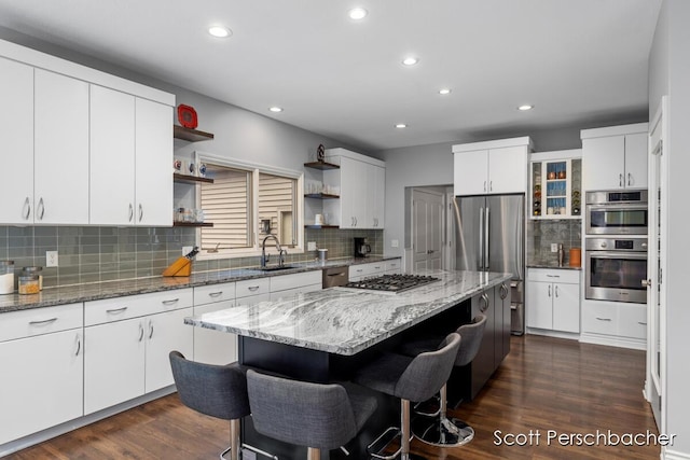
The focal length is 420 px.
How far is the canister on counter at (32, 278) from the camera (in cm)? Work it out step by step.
Edge pixels: (38, 266), (38, 291)
Real span: about 16.8 cm
Span in pixels = 291 - 266 = 25 px
Depth = focal length * real span / span in pixels = 420 * 16.8 / 25 = 282.2 cm
